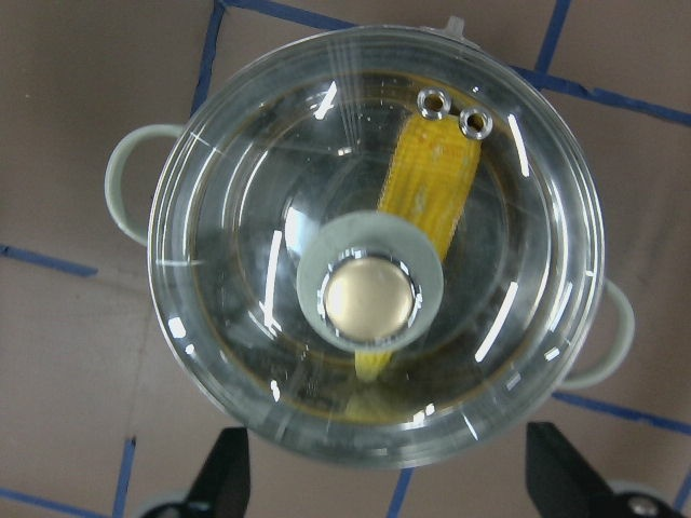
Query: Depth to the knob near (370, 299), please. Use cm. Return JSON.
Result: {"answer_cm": 20.7}
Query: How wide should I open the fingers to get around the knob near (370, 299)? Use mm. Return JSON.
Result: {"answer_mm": 66}
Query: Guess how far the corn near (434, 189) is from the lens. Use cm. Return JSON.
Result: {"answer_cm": 30.1}
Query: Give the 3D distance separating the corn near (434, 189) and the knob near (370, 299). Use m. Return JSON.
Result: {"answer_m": 0.118}
